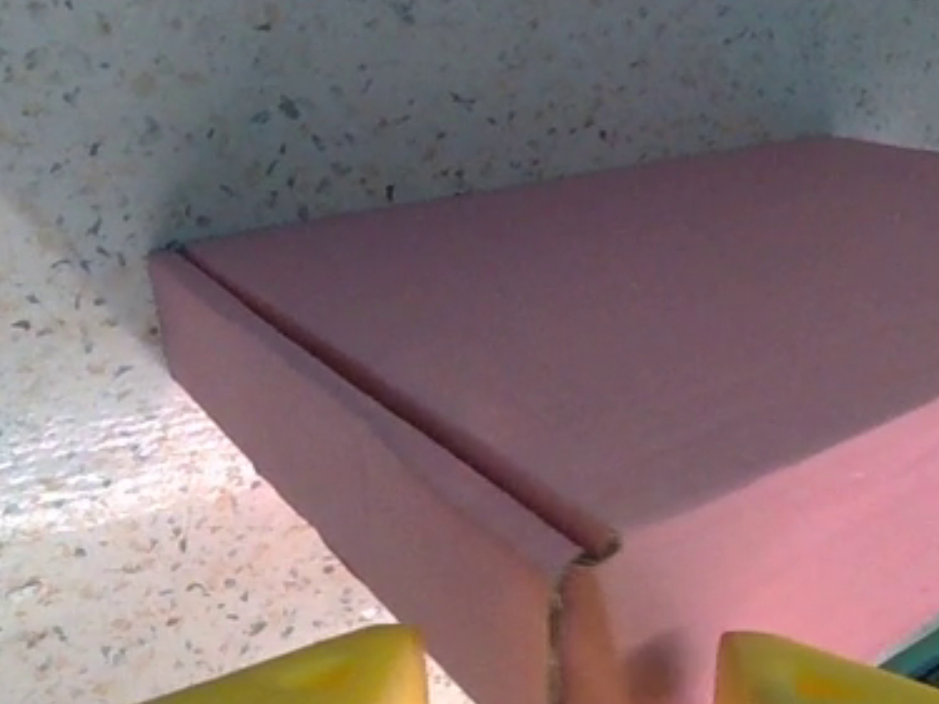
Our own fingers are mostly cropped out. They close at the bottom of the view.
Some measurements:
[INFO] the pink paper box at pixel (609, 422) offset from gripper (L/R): right 0.4 centimetres
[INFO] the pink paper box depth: 9.9 centimetres
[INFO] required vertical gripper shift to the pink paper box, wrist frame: up 1.9 centimetres
